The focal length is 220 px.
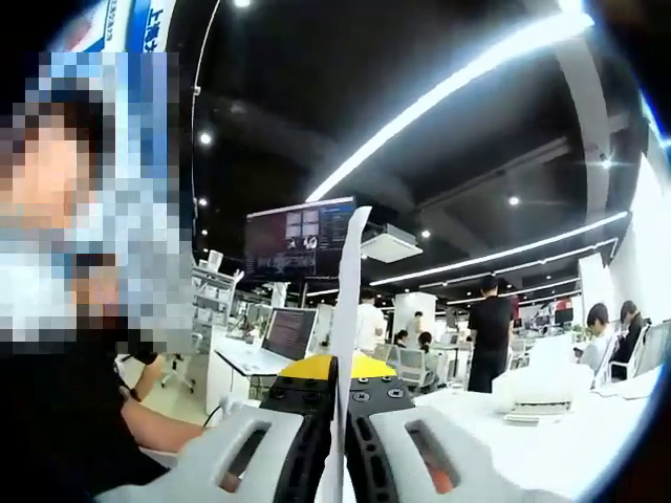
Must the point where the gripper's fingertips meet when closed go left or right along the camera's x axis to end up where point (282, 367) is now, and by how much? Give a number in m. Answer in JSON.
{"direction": "left", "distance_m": 0.205}

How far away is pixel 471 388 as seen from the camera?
1.470 metres

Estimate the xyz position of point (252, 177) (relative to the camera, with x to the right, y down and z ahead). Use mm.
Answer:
(-1242, -1147, 2968)

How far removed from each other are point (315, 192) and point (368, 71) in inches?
58.67

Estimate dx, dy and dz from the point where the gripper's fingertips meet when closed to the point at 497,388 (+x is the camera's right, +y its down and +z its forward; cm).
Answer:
(56.7, 42.3, 39.4)

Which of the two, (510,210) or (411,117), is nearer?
(411,117)

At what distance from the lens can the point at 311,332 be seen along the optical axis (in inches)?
31.03

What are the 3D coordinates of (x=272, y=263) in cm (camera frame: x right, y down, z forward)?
(-29.5, 3.9, 99.1)

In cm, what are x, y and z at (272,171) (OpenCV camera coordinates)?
(-88.8, -116.3, 282.8)

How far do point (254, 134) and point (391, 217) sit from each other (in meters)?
2.364

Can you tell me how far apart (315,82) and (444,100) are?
121.6 centimetres

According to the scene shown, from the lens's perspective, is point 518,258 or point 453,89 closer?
point 453,89

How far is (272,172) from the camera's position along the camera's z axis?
2842 millimetres

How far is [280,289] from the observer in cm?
360.9

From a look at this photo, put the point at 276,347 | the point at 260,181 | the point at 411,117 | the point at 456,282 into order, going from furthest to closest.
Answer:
the point at 456,282 → the point at 260,181 → the point at 411,117 → the point at 276,347

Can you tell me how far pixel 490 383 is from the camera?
4.467 ft

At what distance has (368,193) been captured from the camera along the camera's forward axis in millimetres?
3011

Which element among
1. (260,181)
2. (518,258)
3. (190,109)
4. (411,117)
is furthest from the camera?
(518,258)

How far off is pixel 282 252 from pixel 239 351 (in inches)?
19.18

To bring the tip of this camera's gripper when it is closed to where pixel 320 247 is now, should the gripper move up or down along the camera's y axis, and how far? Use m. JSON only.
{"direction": "up", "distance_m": 0.085}

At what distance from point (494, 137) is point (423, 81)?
1.030 meters

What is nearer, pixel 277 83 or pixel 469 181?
pixel 277 83

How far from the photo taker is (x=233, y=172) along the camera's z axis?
2874mm

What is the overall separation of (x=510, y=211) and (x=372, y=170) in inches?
89.28

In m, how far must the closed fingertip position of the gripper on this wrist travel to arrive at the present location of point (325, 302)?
5.682

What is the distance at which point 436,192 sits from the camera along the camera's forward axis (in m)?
2.727

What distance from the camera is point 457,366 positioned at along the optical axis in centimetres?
301.7
